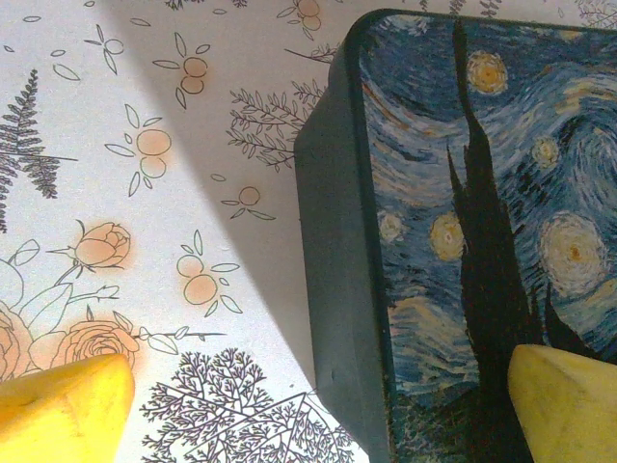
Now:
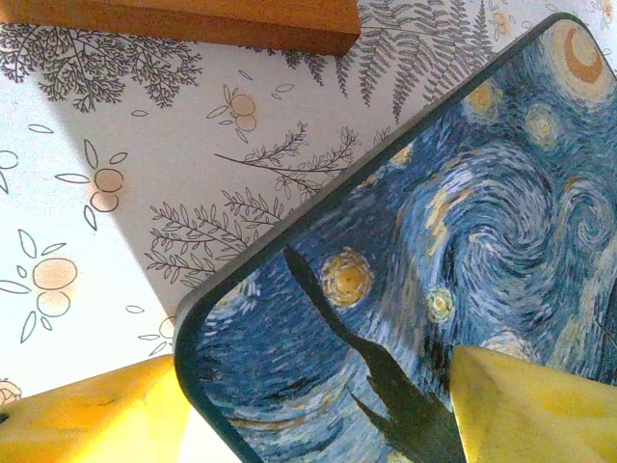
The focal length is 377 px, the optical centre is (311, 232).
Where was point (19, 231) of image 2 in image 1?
[126, 105]
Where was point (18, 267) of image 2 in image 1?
[126, 135]
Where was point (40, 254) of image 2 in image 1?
[142, 125]
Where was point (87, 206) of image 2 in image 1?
[178, 88]
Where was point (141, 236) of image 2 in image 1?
[222, 116]
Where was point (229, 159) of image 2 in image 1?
[297, 54]
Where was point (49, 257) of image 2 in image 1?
[149, 128]
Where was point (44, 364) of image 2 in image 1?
[147, 215]
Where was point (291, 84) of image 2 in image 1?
out of view
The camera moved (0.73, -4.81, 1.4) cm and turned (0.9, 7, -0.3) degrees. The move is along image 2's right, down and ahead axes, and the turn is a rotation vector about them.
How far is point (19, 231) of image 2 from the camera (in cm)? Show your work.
Match in image 1: (126, 105)
Lens distortion: small
Without the rotation = (126, 105) rotated by (-0.9, -7, 0.3) degrees = (67, 102)
Shift in y = 102 - 231 = -129 px
Pixels from centre = 102 - 232 = -130 px
Depth = (focal length × move down - pixels from centre × move ahead) / shift = (377 × (-4.81) - (-130) × 1.4) / (-129) = (-1813.37 - (-182)) / (-129) = -1631.37 / (-129) = 12.6 cm
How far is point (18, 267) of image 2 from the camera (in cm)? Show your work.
Match in image 1: (126, 135)
Lens distortion: small
Without the rotation = (126, 135) rotated by (-0.9, -7, 0.3) degrees = (66, 133)
Shift in y = 133 - 267 = -134 px
Pixels from centre = 133 - 232 = -99 px
Depth = (focal length × move down - pixels from centre × move ahead) / shift = (377 × (-4.81) - (-99) × 1.4) / (-134) = (-1813.37 - (-138.6)) / (-134) = -1674.77 / (-134) = 12.5 cm
